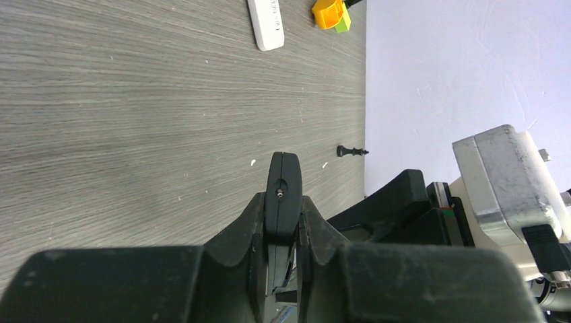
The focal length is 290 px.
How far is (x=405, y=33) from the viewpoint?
0.730m

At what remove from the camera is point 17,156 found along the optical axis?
168 mm

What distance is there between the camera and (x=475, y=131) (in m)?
0.696

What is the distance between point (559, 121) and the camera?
62.1cm

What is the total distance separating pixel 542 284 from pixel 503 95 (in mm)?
640

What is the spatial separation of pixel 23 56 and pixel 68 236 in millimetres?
115

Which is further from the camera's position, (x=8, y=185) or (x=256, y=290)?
(x=8, y=185)

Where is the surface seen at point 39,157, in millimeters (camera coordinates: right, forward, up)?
(-151, 177, 3)

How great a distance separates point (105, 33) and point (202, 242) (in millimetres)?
202

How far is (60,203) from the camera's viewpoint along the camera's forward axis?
18.8 centimetres

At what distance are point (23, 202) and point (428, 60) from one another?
79.7 cm

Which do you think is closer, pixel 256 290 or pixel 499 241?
pixel 256 290

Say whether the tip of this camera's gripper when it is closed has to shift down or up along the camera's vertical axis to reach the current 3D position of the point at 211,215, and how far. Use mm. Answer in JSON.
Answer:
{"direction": "down", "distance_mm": 38}

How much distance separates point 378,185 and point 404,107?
0.225 m

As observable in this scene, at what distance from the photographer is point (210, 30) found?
29.2cm

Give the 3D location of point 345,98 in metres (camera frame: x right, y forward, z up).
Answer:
(0.135, 0.651, 0.142)

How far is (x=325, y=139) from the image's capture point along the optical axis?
0.562 meters

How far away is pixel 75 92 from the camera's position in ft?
0.628

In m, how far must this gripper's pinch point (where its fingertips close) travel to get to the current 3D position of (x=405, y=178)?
0.079

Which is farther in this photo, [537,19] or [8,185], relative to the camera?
[537,19]

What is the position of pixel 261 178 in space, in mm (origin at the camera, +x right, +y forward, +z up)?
(-32, 383, -22)

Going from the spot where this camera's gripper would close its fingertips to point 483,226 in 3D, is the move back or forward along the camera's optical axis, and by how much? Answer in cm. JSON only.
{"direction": "back", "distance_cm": 3.7}

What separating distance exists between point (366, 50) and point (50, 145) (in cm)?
75.8

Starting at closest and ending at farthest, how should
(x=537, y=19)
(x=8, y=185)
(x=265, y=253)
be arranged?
(x=265, y=253) < (x=8, y=185) < (x=537, y=19)

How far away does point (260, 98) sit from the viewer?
0.374 m

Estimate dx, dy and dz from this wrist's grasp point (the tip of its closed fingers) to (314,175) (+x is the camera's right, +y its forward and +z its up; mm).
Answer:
(55, 377, -7)

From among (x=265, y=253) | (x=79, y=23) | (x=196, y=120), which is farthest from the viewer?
(x=196, y=120)
